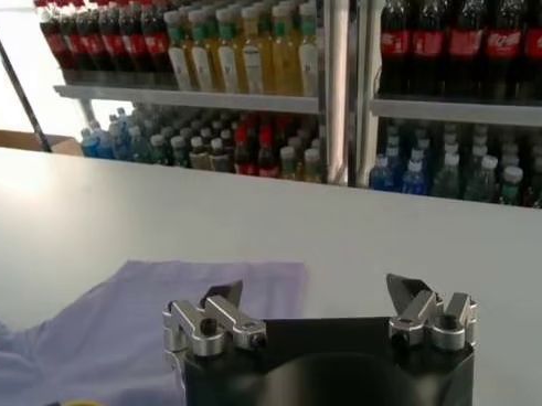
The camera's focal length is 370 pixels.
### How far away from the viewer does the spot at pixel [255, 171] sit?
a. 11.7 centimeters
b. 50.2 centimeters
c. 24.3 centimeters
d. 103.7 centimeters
d

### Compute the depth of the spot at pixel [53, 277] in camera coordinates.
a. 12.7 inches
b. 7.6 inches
a

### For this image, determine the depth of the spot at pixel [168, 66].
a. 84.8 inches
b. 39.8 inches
b

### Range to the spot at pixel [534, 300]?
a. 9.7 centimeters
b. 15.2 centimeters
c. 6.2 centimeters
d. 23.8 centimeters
d

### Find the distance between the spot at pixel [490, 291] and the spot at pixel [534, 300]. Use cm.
2.9 centimeters.

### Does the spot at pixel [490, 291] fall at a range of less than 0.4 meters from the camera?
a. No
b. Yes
b

